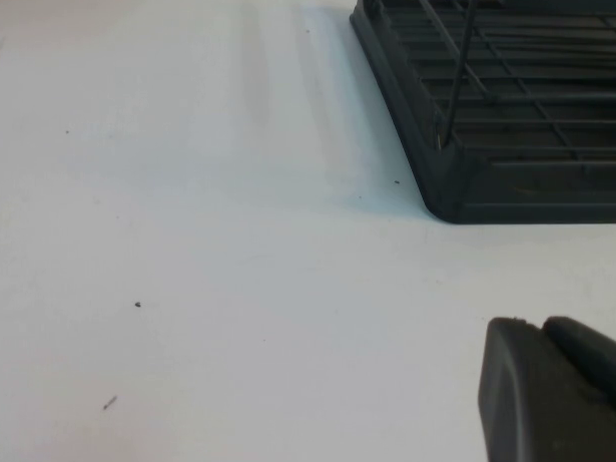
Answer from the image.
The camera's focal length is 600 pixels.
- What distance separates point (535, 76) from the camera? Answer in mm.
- Roughly 461 millimetres.
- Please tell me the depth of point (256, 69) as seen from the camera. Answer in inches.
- Roughly 18.9 inches.
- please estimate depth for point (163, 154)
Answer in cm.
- Roughly 38.2 centimetres.
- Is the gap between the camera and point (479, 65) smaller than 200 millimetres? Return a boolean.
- False
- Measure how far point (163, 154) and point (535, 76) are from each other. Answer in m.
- Roughly 0.281 metres.
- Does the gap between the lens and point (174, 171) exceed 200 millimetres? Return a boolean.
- True
